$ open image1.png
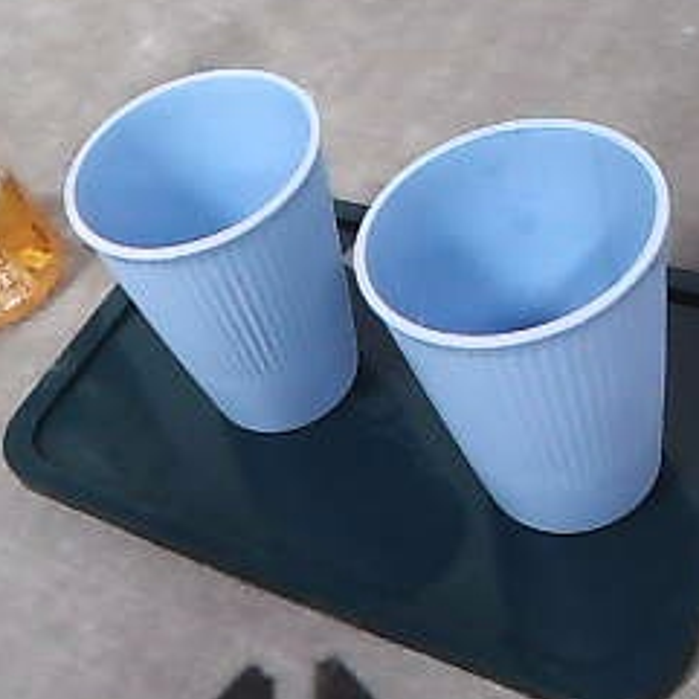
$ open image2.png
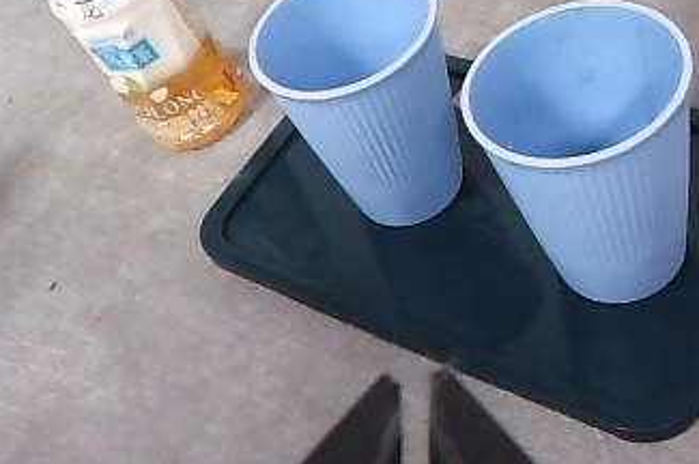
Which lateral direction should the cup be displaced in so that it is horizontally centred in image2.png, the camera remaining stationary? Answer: left
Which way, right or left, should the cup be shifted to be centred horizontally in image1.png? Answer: left
